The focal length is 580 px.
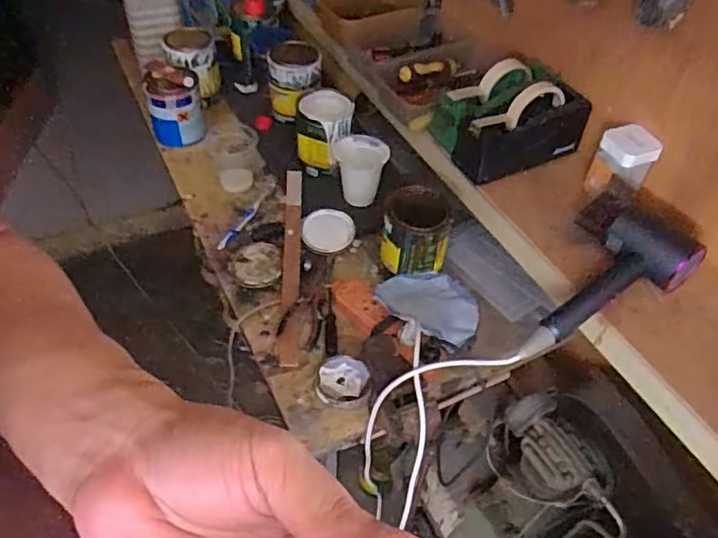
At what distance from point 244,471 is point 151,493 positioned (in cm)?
3.9

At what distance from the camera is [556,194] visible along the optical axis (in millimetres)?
901

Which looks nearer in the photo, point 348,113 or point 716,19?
point 716,19

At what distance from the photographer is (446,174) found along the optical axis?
0.984 meters

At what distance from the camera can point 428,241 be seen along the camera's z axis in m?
0.850

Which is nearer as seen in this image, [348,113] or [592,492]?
[592,492]

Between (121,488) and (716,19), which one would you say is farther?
(716,19)

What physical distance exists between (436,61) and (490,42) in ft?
0.370

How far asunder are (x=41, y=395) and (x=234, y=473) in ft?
0.371

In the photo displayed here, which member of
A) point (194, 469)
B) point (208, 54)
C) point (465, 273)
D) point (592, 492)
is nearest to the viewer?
point (194, 469)

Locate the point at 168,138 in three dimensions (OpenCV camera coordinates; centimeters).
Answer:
(-37.4, -25.7, 114.3)

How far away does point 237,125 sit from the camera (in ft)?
3.556

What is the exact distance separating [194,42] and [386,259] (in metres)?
0.646

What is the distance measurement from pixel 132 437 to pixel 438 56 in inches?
40.00

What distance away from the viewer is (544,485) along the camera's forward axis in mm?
915

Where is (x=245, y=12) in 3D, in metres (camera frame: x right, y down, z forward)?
(-0.239, -0.541, 1.228)

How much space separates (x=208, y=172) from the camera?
1.081 meters

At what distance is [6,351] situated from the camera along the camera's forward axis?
278mm

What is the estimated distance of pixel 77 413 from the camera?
23.5cm

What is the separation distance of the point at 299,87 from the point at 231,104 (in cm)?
22.5

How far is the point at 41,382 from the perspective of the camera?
256mm

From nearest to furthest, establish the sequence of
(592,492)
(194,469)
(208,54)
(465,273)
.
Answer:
(194,469) < (592,492) < (465,273) < (208,54)

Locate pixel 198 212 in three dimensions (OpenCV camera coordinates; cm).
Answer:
(-28.5, -10.0, 103.3)
